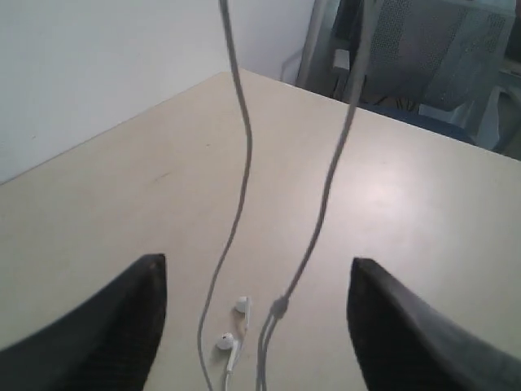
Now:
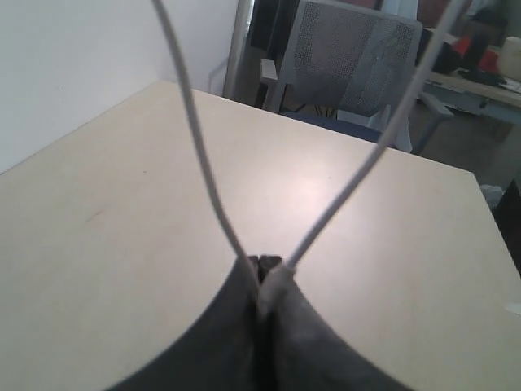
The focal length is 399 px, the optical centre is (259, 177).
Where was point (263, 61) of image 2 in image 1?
[337, 51]
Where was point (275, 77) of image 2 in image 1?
[347, 67]
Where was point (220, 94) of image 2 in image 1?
[292, 83]
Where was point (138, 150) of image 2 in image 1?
[205, 128]
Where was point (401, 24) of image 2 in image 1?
[493, 13]
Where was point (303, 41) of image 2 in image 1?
[383, 31]
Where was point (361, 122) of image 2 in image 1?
[443, 117]
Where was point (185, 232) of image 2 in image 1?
[234, 201]
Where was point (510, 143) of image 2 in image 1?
out of view
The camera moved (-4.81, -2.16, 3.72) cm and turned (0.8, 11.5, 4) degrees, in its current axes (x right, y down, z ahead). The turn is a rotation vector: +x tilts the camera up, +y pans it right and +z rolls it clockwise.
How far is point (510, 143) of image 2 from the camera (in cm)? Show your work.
In image 1: out of view, so can't triangulate
Depth ~ 297.8 cm
